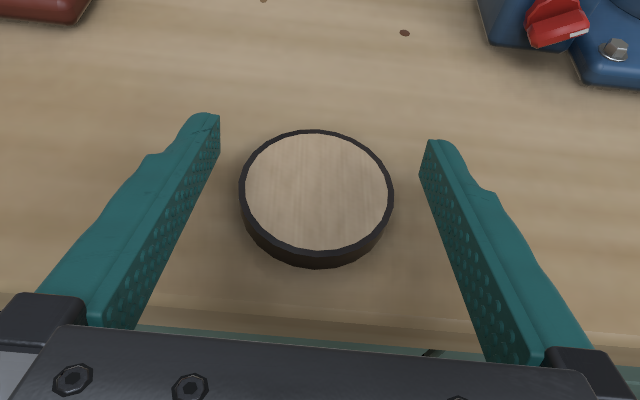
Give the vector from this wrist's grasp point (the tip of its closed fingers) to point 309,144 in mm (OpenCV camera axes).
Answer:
(-6, -5, 33)

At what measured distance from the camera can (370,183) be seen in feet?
0.62

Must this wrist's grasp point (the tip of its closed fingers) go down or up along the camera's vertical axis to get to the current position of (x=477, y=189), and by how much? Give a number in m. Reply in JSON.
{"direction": "down", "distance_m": 0.018}

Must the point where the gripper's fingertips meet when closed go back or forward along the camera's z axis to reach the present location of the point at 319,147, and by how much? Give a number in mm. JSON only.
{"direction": "forward", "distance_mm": 33}

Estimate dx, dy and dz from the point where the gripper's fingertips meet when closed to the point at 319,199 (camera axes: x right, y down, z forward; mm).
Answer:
(-1, 21, 16)

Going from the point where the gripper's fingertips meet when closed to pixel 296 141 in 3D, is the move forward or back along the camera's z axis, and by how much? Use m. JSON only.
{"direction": "forward", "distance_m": 0.033}

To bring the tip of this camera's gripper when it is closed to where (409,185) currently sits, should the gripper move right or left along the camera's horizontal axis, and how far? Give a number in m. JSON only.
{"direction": "right", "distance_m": 0.043}

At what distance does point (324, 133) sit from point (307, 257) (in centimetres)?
6.7

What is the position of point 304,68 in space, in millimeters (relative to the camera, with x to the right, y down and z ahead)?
(-9, -79, 249)

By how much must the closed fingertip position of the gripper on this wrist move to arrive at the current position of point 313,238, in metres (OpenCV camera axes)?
(-0.004, 0.038, 0.005)

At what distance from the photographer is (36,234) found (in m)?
0.17

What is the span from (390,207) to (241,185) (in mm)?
66

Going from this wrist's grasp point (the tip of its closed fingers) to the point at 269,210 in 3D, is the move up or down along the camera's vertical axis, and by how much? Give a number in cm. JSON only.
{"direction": "down", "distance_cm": 2.6}

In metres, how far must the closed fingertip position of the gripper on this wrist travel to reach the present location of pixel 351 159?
0.03

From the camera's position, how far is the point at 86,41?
245mm

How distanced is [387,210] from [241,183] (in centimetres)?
6.5

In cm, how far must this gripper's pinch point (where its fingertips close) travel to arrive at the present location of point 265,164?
3.6

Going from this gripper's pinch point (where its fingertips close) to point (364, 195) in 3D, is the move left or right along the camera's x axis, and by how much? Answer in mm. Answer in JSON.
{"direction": "right", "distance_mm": 19}

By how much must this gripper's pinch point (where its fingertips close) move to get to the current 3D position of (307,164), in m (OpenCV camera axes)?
(-0.007, 0.005, 0.026)

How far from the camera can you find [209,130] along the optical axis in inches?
5.79
